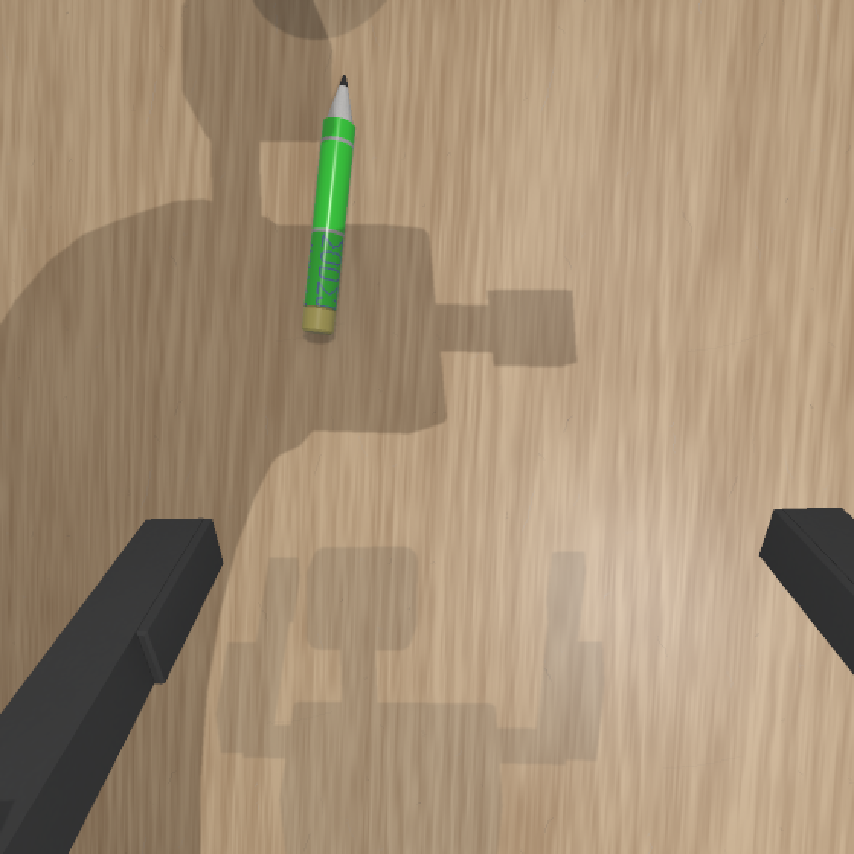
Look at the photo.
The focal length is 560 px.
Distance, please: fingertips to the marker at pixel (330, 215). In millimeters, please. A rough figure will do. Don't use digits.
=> one hundred seventy-two millimetres
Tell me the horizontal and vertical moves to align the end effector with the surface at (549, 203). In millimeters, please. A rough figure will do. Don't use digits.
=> right by thirty-eight millimetres; up by forty-three millimetres
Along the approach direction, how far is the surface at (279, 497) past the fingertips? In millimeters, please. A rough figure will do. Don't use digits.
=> one hundred twenty-four millimetres
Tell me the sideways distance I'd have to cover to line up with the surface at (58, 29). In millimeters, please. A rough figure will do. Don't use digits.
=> left by one hundred eighty-one millimetres
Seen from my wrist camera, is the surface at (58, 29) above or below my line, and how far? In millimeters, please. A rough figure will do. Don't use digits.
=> up by one hundred twelve millimetres
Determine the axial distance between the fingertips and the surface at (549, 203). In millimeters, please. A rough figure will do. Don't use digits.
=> one hundred sixty-four millimetres
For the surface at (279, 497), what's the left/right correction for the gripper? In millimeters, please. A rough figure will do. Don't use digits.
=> left by seventy-nine millimetres
